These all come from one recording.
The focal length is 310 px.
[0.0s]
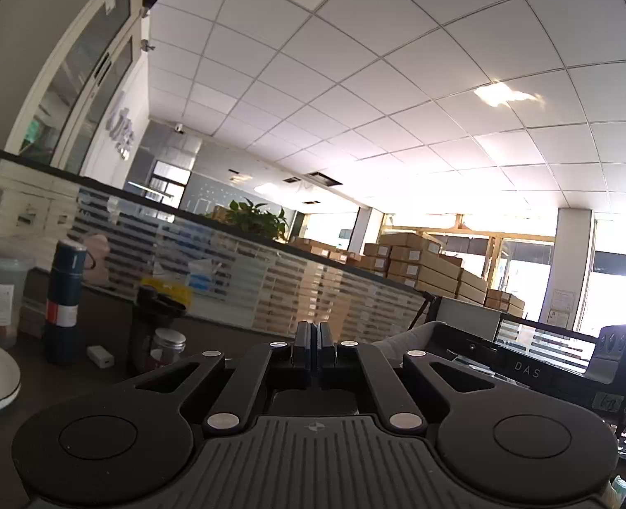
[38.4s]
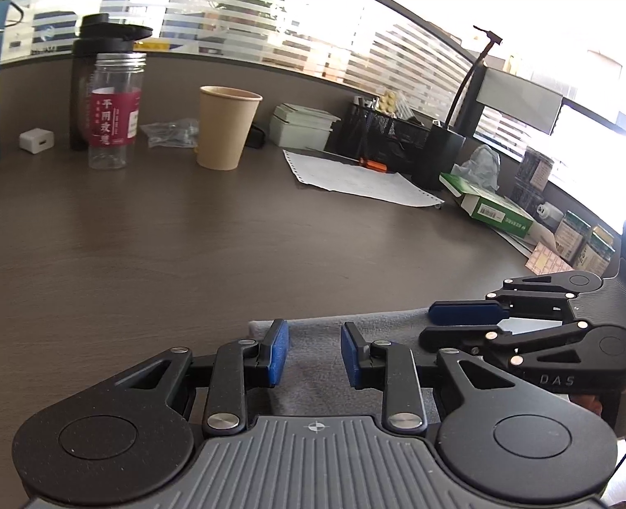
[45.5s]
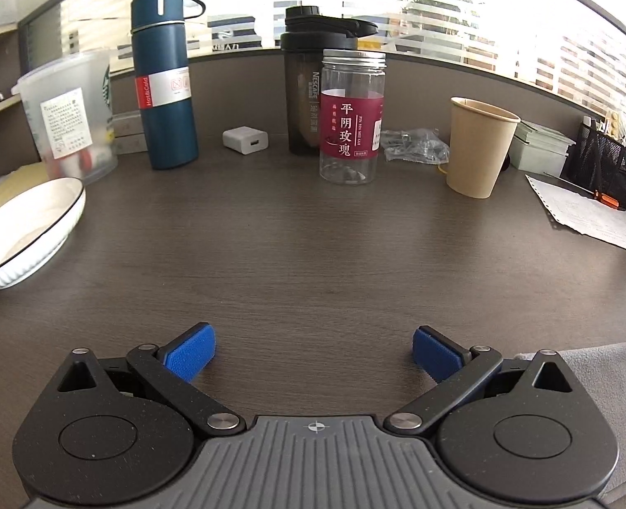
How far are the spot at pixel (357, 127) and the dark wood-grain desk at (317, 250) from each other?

roughly 12.7 cm

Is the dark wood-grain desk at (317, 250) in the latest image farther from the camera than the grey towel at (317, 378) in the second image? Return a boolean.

true

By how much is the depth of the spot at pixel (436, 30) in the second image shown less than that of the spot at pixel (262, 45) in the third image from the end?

161.7 cm

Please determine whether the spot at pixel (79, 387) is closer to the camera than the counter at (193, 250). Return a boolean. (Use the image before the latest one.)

true

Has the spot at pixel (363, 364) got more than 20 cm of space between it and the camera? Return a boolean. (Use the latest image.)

false

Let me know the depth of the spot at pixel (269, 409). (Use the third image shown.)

roughly 12.5 cm

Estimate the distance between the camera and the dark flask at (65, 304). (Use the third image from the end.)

roughly 41.0 cm

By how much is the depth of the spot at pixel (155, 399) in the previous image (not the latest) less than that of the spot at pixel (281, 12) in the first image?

164.0 cm

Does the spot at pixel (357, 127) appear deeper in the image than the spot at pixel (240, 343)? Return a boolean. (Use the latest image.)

true

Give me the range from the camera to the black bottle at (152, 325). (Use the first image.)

roughly 50.9 cm

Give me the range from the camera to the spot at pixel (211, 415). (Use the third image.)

roughly 6.1 cm

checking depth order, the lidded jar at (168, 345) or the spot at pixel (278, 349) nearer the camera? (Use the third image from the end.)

the spot at pixel (278, 349)

